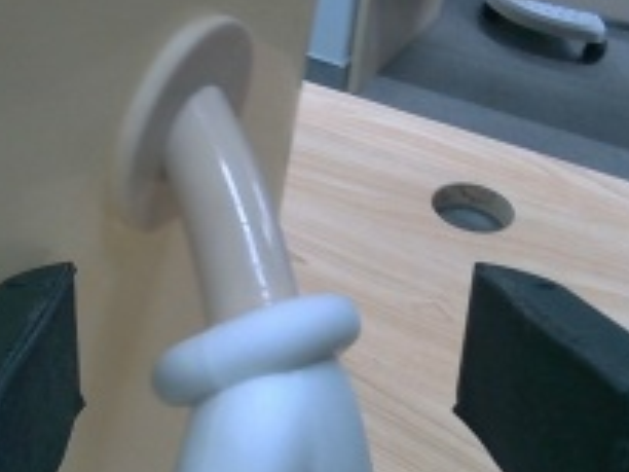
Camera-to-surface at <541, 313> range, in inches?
about 3.5 inches
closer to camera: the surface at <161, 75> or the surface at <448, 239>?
the surface at <161, 75>
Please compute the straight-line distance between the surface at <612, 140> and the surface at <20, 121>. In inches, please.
about 67.1 inches
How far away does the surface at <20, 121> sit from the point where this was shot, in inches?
about 4.1 inches
